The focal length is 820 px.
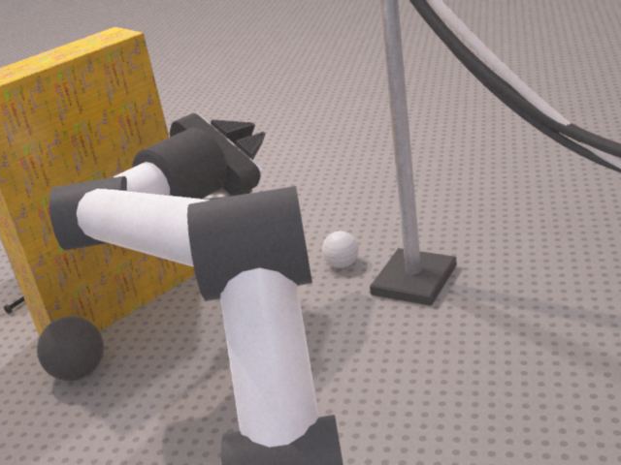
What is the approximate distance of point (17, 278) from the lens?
887mm

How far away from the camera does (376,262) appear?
0.964 metres

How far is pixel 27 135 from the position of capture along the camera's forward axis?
79.5 centimetres

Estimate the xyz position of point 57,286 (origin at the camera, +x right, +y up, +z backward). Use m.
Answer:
(-0.268, -0.057, -0.866)

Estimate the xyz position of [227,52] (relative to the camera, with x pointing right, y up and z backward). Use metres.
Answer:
(-0.179, 0.388, -1.756)

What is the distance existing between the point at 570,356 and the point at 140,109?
507 millimetres

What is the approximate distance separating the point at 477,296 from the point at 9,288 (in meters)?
0.582

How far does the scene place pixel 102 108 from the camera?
84.4 cm

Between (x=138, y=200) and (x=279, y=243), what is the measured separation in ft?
0.620

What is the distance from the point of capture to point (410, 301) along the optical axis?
2.895 feet

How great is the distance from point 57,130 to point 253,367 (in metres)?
0.469

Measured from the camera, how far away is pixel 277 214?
45.1 centimetres

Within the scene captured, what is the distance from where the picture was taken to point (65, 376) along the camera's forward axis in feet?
2.696

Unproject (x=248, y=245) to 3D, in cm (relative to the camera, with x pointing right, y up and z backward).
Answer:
(-3.4, -0.7, -44.7)

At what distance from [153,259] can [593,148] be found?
49.6 centimetres

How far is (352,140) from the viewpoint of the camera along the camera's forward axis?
4.168ft

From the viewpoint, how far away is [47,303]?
86.3 cm

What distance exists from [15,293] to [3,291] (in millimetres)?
19
